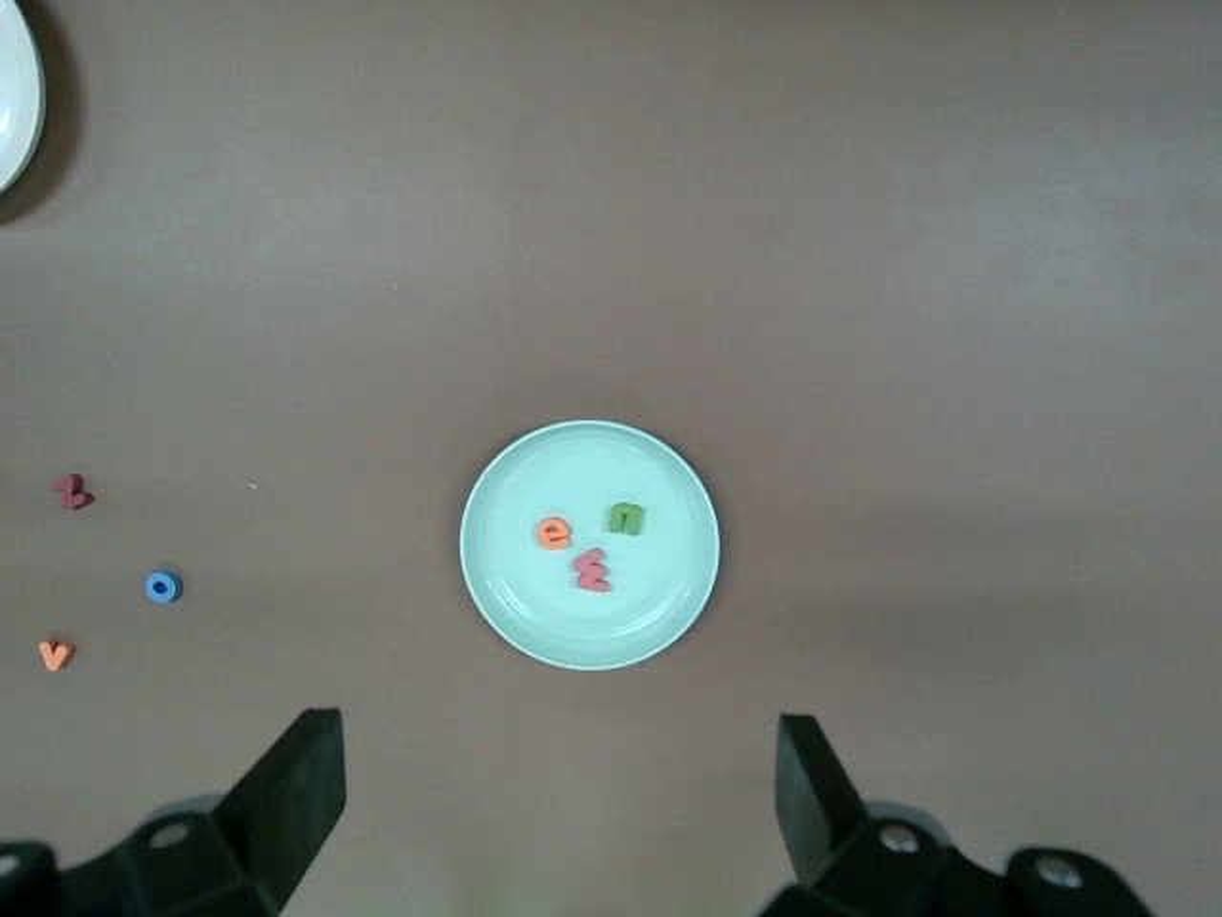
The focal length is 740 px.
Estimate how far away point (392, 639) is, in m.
0.606
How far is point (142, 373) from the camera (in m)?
0.574
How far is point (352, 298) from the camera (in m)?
0.560
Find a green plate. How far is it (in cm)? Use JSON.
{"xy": [516, 614], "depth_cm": 58.9}
